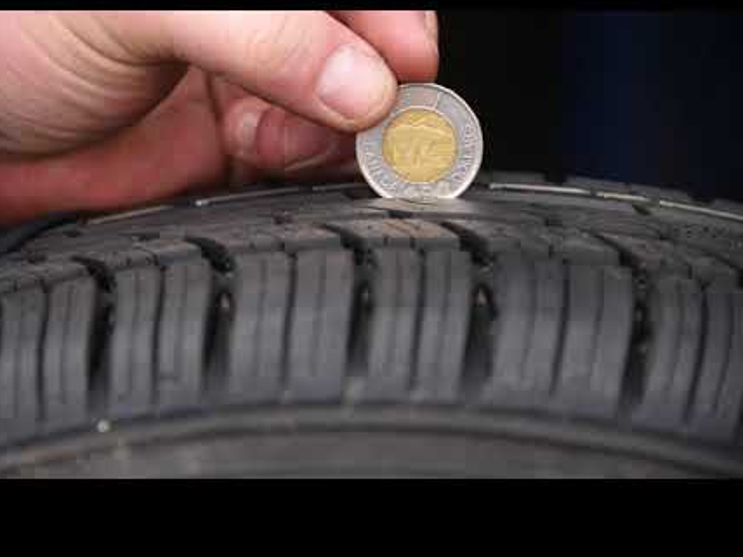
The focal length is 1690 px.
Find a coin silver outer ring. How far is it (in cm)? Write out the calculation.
Pixel: (415, 186)
Edges: (363, 172), (481, 129)
Span in pixels = √((481 − 363)² + (172 − 129)²) = 126 px
Physical span ≈ 2.8 cm
Depth = focal length × physical span / span in pixels = 1690 × 2.8 / 126 = 37.6 cm
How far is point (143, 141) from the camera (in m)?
0.472
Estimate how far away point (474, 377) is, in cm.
29.2
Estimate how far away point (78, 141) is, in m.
0.459
